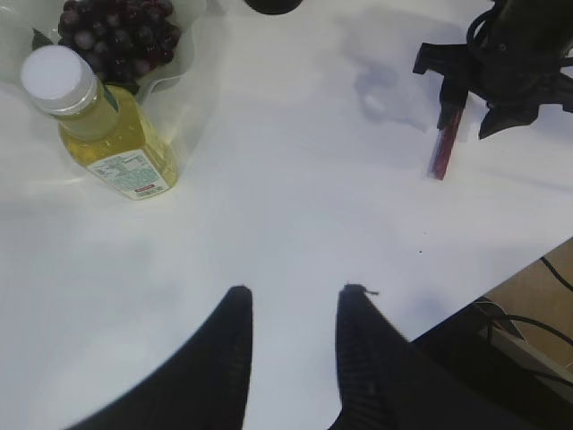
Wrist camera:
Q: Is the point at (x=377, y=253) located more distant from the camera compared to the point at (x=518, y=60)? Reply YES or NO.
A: YES
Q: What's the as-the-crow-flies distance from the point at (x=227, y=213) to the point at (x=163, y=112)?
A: 13.6 cm
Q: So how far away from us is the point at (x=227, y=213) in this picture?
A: 46.1 cm
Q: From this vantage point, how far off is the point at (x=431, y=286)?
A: 44.9 cm
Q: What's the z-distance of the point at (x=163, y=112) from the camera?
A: 48.7 cm
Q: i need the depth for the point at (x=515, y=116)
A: 37.4 cm
